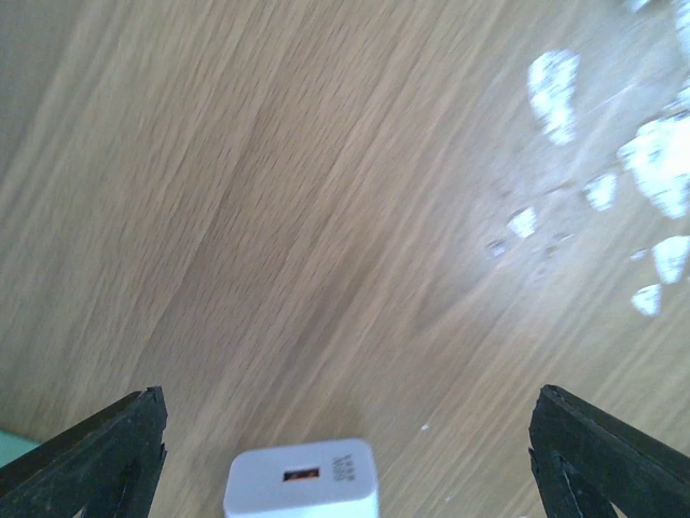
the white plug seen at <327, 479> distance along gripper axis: 25 mm.
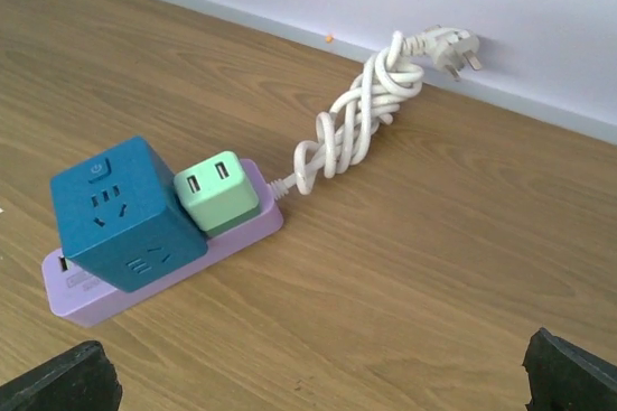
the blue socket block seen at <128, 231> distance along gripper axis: 126 mm.
